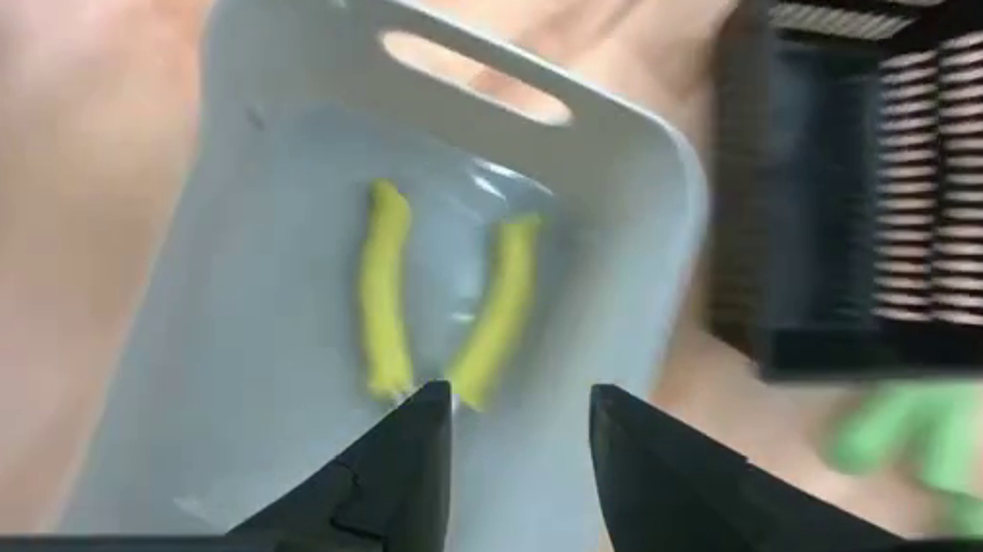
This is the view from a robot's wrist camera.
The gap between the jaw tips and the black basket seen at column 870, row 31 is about 0.256m.
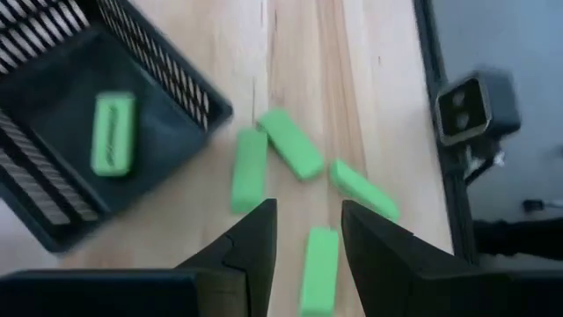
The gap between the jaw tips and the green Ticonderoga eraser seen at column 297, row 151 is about 0.101m.
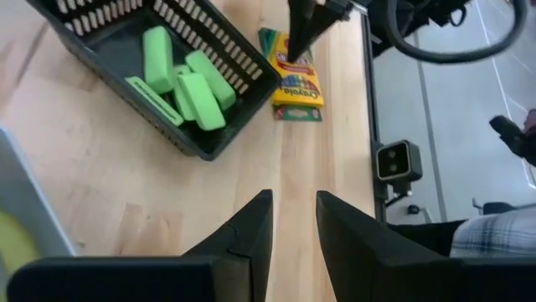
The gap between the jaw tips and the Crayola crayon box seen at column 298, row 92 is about 0.222m.
